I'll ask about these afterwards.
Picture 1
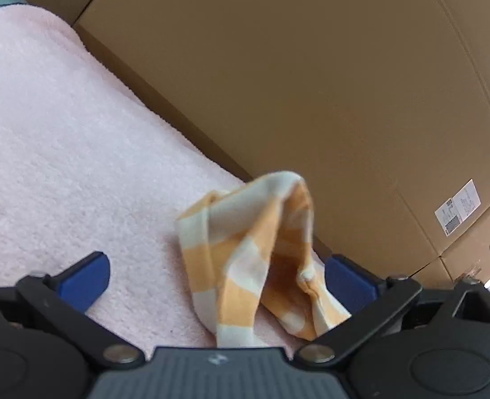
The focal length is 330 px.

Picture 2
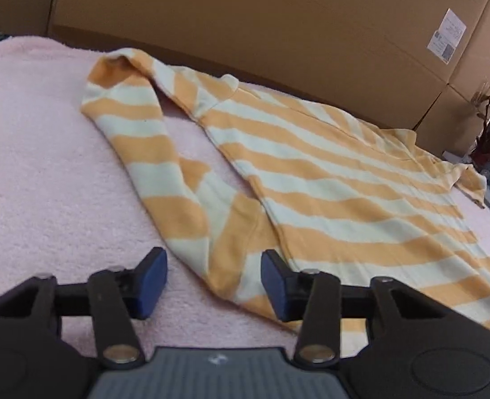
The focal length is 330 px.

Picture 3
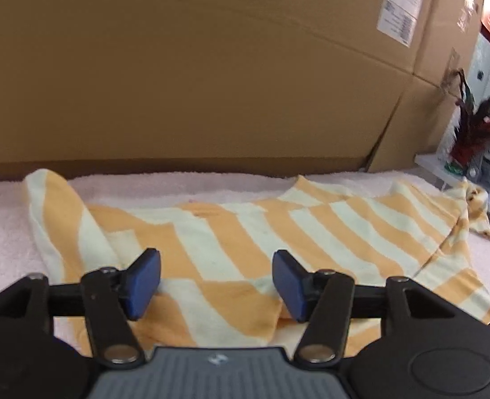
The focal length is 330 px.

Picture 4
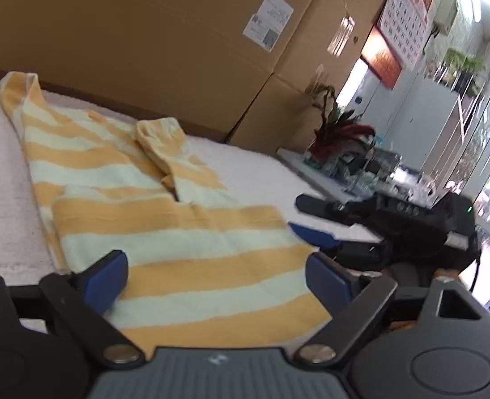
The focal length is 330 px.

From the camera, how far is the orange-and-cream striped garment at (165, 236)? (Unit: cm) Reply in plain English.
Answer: 20.2 centimeters or so.
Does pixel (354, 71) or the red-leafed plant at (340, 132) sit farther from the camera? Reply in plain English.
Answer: Pixel (354, 71).
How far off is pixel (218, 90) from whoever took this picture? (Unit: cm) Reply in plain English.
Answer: About 53.4 centimeters.
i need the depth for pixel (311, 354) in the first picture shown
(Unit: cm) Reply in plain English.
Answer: 6.5 centimeters.
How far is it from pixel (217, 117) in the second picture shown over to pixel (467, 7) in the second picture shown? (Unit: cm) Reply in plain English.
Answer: Looks like 53.5 centimeters.
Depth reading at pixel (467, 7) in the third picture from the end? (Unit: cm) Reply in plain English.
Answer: The depth is 44.1 centimeters.
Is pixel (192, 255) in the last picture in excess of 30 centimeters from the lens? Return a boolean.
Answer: false
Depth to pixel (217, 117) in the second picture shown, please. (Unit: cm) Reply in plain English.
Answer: Roughly 30.6 centimeters.
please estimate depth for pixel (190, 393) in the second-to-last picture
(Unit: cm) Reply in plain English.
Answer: Its depth is about 5.0 centimeters.
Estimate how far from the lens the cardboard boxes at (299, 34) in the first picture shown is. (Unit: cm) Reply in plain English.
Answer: Depth: 34.1 centimeters.
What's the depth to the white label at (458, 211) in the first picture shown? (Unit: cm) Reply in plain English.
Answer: Its depth is about 49.9 centimeters.
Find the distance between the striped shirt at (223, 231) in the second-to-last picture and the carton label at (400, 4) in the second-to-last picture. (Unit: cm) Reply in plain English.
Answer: About 32.6 centimeters.
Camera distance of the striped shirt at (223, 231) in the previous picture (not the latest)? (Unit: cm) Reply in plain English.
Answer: I'd estimate 24.1 centimeters.
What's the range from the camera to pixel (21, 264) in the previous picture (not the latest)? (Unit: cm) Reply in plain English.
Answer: Estimated at 16.4 centimeters.
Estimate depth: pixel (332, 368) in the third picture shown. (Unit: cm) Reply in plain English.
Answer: 5.9 centimeters or so.
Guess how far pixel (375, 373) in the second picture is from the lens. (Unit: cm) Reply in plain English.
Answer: Pixel (375, 373) in the second picture sits about 5.6 centimeters away.
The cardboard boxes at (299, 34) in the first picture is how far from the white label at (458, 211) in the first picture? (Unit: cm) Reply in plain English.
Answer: I'd say 40.4 centimeters.
